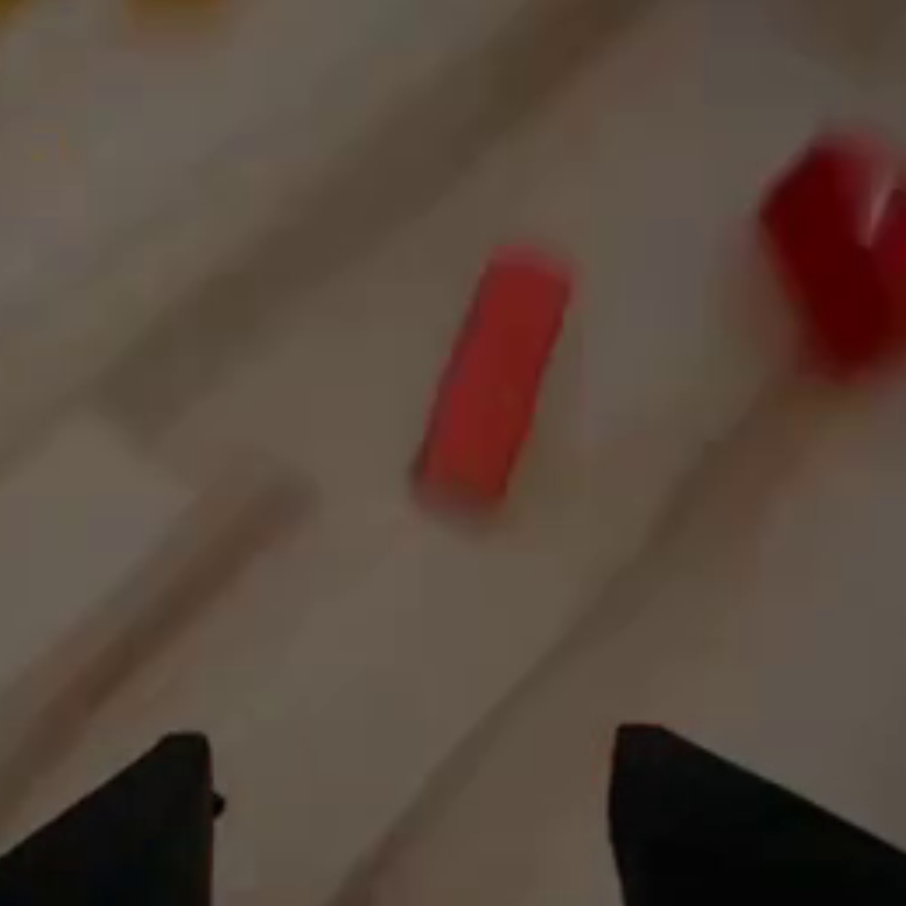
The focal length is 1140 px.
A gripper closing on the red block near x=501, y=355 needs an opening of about 0.025 metres.
